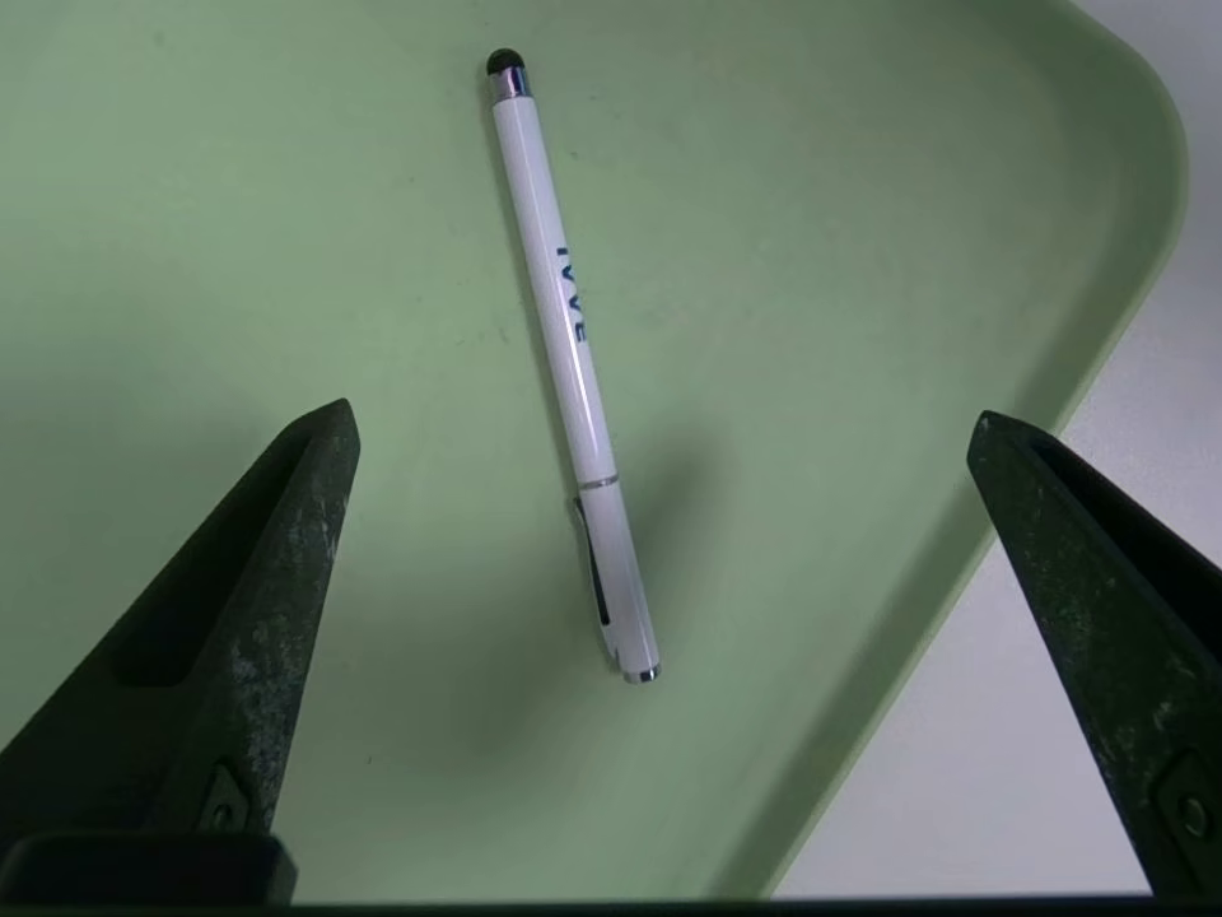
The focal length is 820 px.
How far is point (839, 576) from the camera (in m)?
0.196
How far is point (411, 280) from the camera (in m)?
0.181
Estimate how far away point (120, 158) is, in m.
0.174
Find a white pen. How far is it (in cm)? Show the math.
Pixel: (621, 596)
Edges: (500, 49), (639, 682)
Apparent size = √((639 - 500)² + (682 - 49)²) = 648 px
Physical size ≈ 14.1 cm
Depth = focal length · physical size / apparent size = 820 · 14.1 / 648 = 17.8 cm
